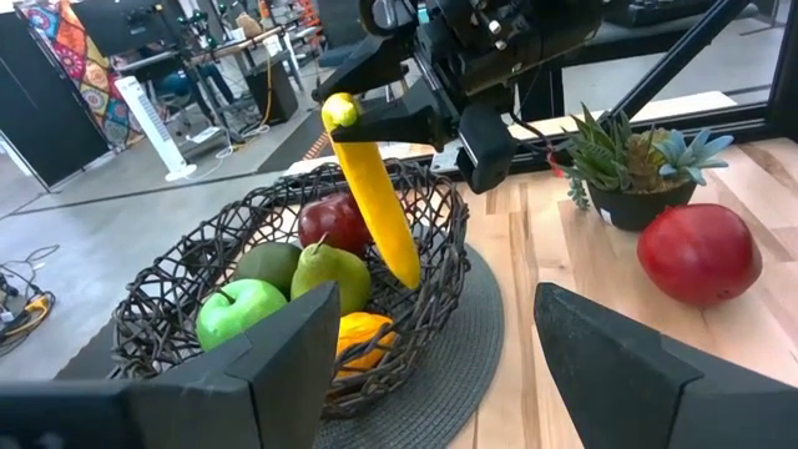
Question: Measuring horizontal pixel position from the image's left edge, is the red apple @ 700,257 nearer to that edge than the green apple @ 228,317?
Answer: no

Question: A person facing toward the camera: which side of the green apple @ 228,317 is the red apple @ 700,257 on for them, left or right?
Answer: left

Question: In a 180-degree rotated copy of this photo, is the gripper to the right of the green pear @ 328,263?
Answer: no

